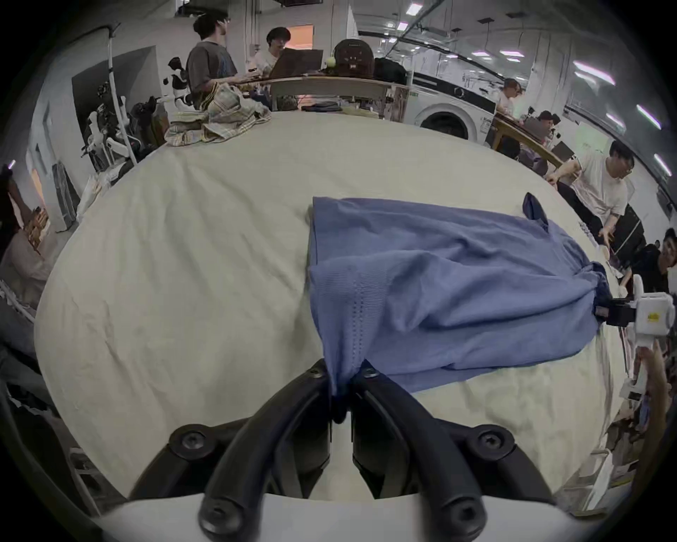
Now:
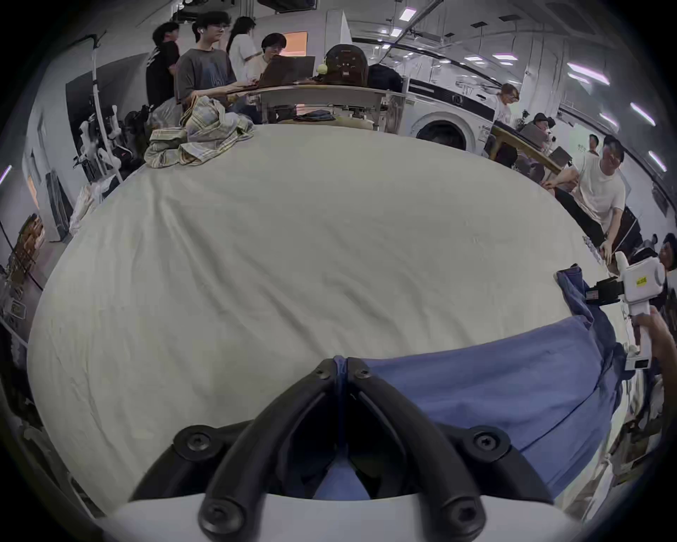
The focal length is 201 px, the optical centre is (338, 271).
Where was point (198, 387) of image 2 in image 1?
[229, 289]
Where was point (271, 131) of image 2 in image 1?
[284, 117]
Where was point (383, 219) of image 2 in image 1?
[385, 180]
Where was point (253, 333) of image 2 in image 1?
[282, 247]
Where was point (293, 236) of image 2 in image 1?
[313, 187]
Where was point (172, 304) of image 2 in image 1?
[209, 233]
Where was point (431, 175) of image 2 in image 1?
[429, 154]
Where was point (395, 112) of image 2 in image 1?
[400, 103]
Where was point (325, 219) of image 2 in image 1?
[339, 177]
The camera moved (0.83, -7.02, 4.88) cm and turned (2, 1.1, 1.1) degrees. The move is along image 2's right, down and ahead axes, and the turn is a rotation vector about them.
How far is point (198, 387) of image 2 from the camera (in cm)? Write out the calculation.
Match in image 1: (229, 289)
Lens distortion: too large to triangulate
Depth by eye ≈ 12.0 cm
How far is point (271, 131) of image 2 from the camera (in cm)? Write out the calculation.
Match in image 1: (284, 117)
Lens distortion: too large to triangulate
Depth by eye ≈ 55.5 cm
